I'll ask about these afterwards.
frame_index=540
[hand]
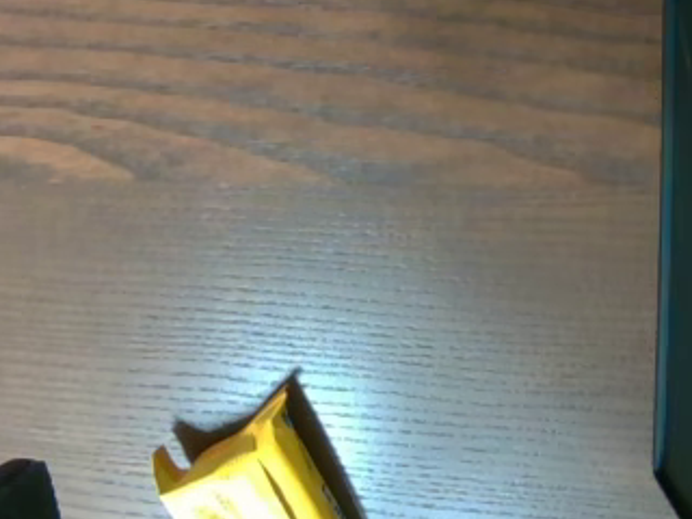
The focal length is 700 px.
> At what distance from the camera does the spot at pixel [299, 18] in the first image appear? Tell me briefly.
Depth: 243 mm.
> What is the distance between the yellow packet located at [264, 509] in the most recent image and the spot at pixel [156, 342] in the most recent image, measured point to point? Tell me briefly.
About 74 mm, straight-line.
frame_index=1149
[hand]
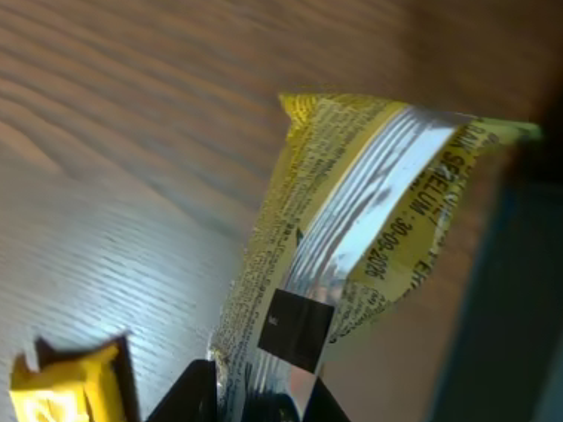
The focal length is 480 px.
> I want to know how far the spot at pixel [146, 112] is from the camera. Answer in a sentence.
The spot at pixel [146, 112] sits about 238 mm away.
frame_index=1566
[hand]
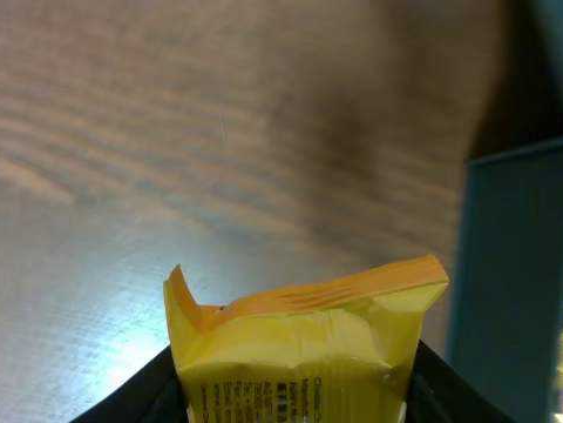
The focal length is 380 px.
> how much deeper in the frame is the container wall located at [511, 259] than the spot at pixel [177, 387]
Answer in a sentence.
The container wall located at [511, 259] sits 98 mm further back.
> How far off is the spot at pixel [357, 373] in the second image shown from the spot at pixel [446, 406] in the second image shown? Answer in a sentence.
I get 45 mm.
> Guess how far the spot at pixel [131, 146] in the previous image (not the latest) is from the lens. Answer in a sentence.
The spot at pixel [131, 146] in the previous image (not the latest) sits about 241 mm away.
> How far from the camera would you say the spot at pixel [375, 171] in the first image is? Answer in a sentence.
That's 247 mm.
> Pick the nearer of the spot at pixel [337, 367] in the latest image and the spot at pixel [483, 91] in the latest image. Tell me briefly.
the spot at pixel [337, 367] in the latest image
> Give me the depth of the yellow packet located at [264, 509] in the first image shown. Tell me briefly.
Around 245 mm.
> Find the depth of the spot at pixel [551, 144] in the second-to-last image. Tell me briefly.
About 235 mm.
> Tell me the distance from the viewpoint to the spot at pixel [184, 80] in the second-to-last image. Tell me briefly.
Around 235 mm.
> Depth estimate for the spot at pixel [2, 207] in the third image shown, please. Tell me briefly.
Roughly 206 mm.
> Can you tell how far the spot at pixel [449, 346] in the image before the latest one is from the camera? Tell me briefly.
250 mm, roughly.
